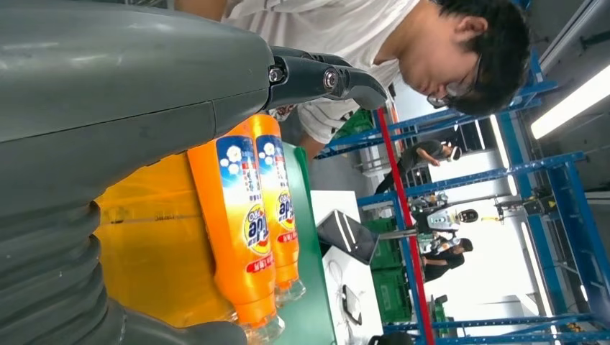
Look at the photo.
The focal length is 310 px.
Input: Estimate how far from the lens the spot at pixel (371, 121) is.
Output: 274.6 cm
